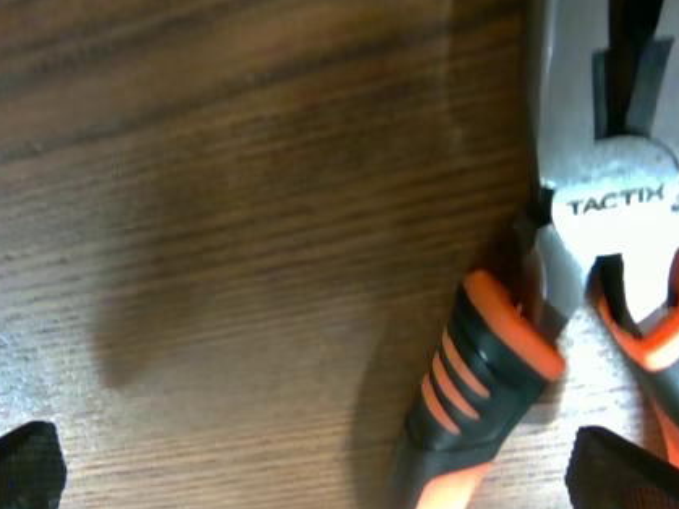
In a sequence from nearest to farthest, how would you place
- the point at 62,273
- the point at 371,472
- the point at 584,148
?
the point at 584,148 → the point at 62,273 → the point at 371,472

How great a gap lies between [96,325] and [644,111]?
93 millimetres

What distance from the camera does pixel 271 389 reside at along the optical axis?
0.336ft

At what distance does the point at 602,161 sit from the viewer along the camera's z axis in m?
0.069

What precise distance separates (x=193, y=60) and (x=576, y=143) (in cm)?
5.4

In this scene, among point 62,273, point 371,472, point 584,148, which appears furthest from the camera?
point 371,472

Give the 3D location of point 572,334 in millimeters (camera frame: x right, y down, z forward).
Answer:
(42, 15, 97)

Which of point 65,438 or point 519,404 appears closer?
point 519,404

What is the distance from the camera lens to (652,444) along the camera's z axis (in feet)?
0.356

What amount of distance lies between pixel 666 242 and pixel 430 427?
0.045 m

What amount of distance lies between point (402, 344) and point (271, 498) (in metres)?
0.050

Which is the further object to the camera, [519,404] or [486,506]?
[486,506]

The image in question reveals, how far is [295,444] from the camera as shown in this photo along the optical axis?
0.109 meters

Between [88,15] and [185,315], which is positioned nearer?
[88,15]

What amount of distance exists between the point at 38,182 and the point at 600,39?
0.084 meters

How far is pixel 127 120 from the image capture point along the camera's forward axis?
0.260ft

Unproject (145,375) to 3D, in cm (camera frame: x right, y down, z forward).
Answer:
(-3.8, 2.4, 10.1)

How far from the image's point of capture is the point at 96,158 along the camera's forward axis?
82 millimetres

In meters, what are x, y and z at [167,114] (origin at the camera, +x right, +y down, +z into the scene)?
(-0.026, -0.021, 0.079)

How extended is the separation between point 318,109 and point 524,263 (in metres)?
0.039

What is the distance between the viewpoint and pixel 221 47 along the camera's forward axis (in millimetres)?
75

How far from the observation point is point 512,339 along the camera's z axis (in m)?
0.079

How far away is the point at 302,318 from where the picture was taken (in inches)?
3.74
